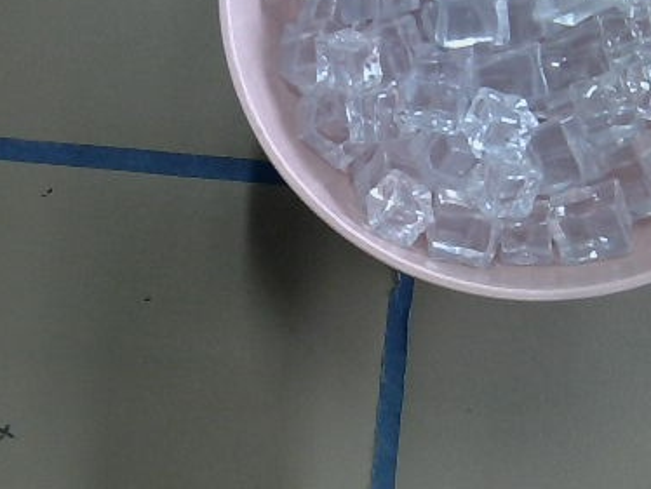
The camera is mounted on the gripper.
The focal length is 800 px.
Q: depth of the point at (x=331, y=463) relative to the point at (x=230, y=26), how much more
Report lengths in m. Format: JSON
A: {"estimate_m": 0.081}
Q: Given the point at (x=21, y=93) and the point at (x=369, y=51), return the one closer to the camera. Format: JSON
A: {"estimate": "point at (x=369, y=51)"}
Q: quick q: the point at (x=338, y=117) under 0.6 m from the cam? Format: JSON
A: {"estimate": true}
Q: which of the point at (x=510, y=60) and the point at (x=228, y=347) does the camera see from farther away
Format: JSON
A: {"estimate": "point at (x=228, y=347)"}
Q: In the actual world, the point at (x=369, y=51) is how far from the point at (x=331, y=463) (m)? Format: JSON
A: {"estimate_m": 0.173}
